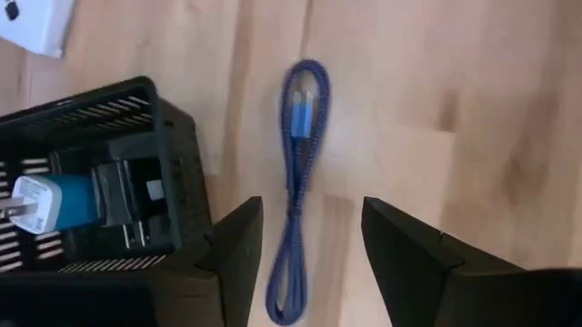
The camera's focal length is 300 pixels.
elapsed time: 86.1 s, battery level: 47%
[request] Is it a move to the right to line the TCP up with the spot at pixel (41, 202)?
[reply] No.
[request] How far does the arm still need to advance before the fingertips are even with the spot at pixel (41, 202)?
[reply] About 0.064 m.
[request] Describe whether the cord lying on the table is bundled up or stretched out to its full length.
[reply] The cord is looped and bundled up.
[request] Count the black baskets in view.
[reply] One
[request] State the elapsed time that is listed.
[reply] 86.1 s
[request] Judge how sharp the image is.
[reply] Somewhat soft and blurry
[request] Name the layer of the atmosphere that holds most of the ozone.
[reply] The stratosphere holds most of the ozone.
